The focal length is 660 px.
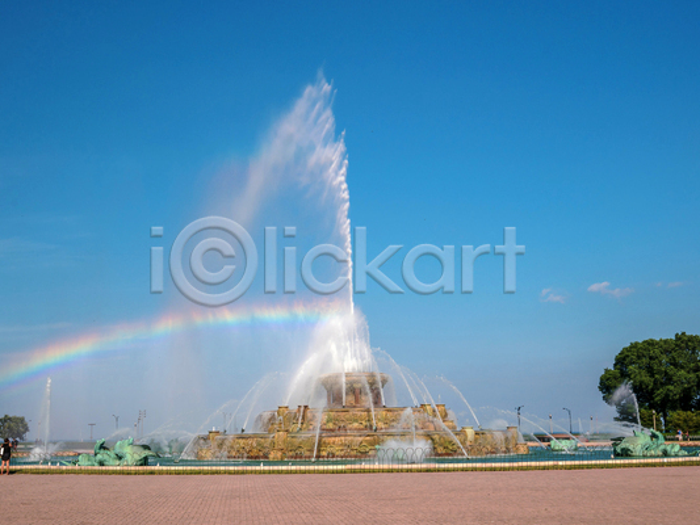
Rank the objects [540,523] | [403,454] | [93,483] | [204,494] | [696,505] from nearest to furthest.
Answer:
[540,523] → [696,505] → [204,494] → [93,483] → [403,454]

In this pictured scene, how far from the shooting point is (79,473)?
2680 centimetres

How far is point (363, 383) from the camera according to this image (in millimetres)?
46025

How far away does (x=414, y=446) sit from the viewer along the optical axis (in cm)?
3247

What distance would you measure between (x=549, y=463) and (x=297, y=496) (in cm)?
1318

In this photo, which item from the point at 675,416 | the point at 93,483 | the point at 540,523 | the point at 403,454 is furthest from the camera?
the point at 675,416

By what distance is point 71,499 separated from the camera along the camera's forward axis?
17.3 metres

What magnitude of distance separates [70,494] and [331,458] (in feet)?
52.6

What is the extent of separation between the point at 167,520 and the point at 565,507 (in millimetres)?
8595

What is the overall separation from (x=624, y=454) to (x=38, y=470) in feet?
88.1

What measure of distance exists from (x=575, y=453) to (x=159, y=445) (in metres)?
26.8

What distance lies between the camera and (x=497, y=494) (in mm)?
17457

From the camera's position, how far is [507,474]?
23697 mm

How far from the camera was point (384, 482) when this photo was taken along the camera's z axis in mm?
21321

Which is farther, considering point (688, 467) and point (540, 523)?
point (688, 467)

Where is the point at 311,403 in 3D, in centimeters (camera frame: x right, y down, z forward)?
(-290, 1074, 5013)

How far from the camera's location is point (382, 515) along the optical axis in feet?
45.2

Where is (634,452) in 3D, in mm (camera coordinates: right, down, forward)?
(13655, 9116, 32008)

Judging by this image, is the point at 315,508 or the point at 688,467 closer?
the point at 315,508

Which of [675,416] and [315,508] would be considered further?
[675,416]

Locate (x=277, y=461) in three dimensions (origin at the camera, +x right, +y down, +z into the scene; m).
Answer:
(-3.63, 9.99, 33.08)

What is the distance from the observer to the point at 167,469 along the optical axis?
26.6m

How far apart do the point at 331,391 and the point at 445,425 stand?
38.2 feet
